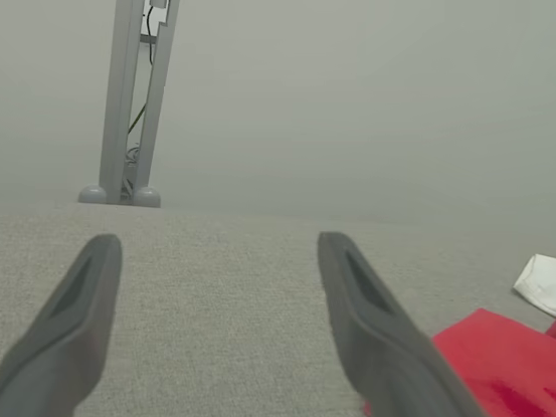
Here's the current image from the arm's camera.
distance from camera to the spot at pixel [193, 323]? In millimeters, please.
Approximately 283 millimeters.
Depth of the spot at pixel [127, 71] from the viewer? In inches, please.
Approximately 23.2 inches.
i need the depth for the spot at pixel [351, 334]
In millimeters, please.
Approximately 83 millimeters.
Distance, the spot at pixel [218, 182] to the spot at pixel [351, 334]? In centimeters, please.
Approximately 64.1 centimeters.
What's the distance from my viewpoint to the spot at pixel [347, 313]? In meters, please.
Approximately 0.085 meters.
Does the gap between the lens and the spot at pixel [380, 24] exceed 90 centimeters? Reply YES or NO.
NO.
